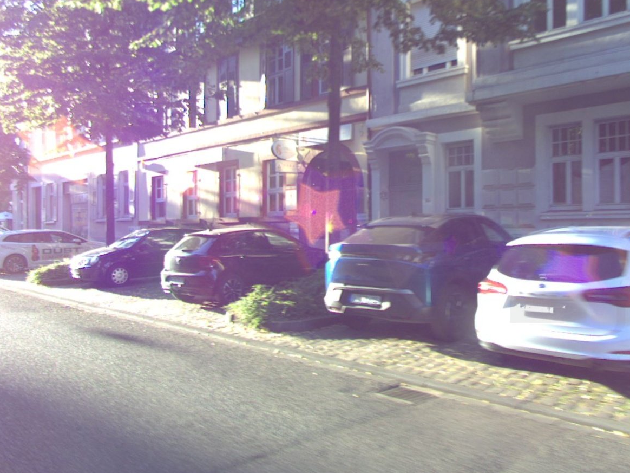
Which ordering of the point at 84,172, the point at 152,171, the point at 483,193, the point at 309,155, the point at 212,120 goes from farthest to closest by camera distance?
the point at 84,172 → the point at 152,171 → the point at 212,120 → the point at 309,155 → the point at 483,193

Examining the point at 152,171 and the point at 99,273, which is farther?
the point at 152,171

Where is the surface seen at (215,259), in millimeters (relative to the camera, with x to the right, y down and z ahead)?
(-1816, 402, 10242)

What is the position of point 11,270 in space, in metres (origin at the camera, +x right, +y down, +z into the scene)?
(-10.17, 1.10, 19.46)

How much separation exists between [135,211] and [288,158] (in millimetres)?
11717

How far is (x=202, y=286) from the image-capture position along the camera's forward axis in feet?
33.4

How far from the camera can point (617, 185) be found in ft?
35.2

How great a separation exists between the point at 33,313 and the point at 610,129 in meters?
12.2

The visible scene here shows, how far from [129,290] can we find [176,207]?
384 inches

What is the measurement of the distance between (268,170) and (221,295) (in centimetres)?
961

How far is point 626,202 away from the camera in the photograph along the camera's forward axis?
10690 millimetres

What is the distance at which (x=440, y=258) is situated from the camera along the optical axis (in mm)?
6755

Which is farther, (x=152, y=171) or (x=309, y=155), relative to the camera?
(x=152, y=171)

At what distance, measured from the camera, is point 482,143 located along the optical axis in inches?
503

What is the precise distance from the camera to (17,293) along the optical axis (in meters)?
14.7

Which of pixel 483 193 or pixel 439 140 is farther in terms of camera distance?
pixel 439 140

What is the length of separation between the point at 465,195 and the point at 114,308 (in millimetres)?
8469

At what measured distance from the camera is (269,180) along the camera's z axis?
19.3 metres

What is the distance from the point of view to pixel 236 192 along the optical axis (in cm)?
2180

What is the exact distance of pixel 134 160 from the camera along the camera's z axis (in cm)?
2637

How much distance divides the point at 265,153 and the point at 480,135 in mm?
8532

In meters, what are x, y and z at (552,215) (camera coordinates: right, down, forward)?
(5.24, -0.44, 11.42)

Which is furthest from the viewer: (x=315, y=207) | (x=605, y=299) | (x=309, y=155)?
(x=315, y=207)
